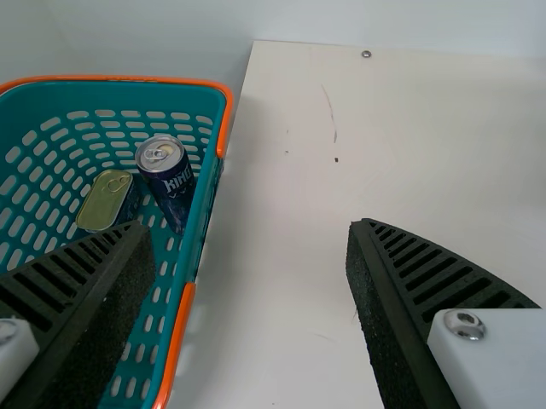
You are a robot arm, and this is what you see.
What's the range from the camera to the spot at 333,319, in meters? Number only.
0.290
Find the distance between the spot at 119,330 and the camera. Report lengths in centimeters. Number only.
9.1
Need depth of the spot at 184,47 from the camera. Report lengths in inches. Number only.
21.0
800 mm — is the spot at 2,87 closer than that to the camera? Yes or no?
yes
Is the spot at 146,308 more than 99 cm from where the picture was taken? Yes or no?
no
